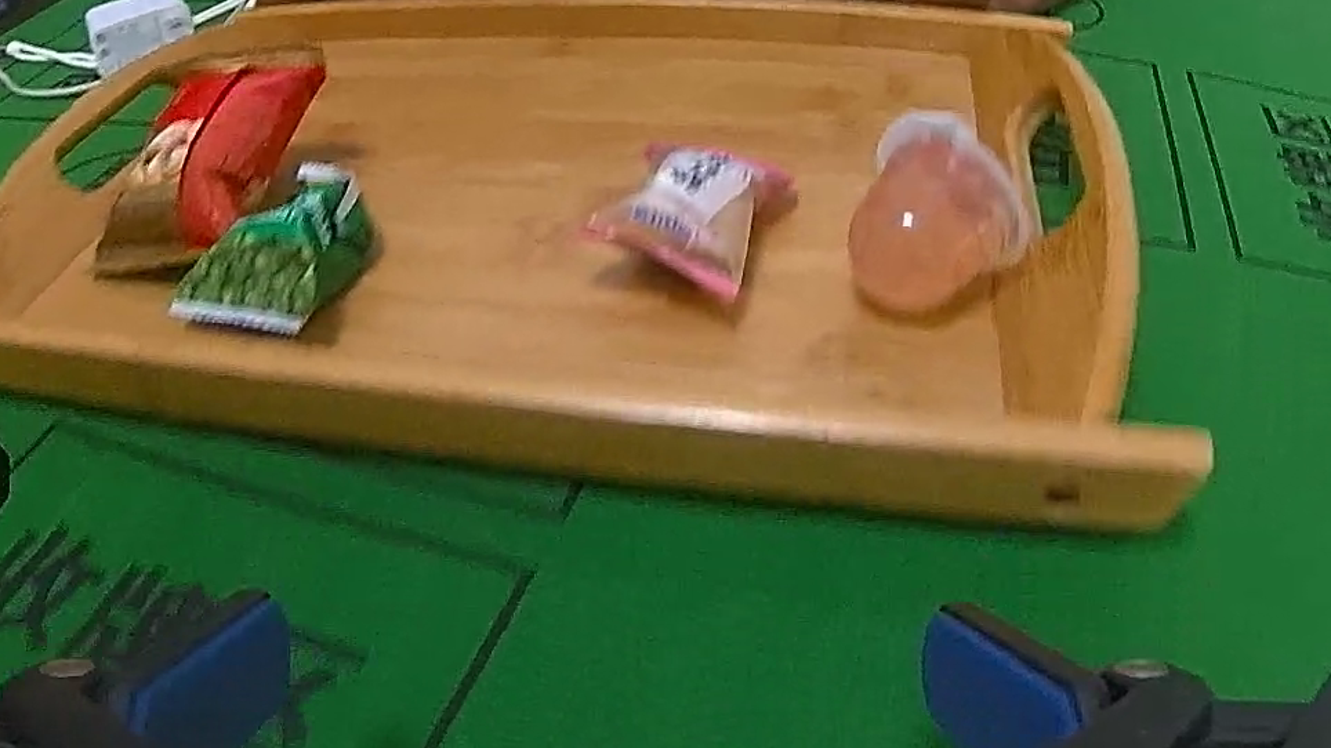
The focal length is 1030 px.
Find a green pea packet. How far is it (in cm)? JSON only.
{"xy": [279, 264], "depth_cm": 26.7}
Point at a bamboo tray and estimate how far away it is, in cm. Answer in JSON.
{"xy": [501, 338], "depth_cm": 26.7}
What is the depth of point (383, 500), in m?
0.238
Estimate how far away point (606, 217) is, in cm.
27.0
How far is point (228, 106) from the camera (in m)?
0.308
